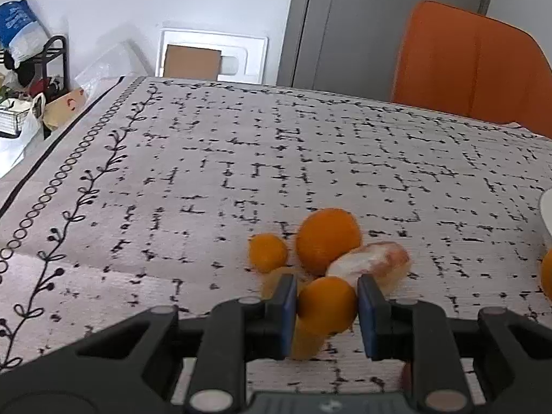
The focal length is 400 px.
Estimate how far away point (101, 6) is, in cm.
140.2
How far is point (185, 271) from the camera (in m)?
0.226
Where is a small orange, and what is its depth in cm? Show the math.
Pixel: (269, 253)
Opposite edges: (248, 253), (288, 253)
Size in the image = 288 − 248 = 40 px
Physical size ≈ 2.4 cm
Depth = focal length × physical size ÷ size in the image = 400 × 2.4 ÷ 40 = 24.0 cm
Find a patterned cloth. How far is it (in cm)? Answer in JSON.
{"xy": [140, 206], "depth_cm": 26.2}
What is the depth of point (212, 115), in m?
0.415
